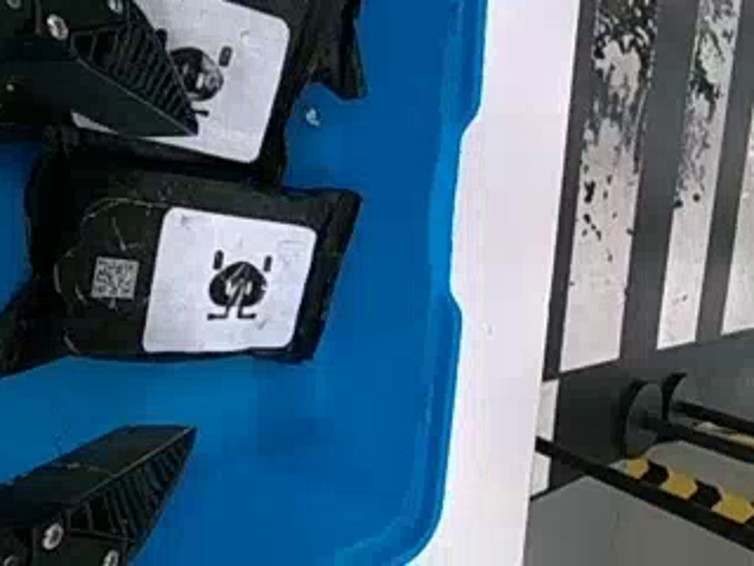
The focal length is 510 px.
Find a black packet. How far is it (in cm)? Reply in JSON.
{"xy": [123, 265], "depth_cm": 18.1}
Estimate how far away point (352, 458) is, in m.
0.26
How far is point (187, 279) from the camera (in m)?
0.20
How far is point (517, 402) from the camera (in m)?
0.39
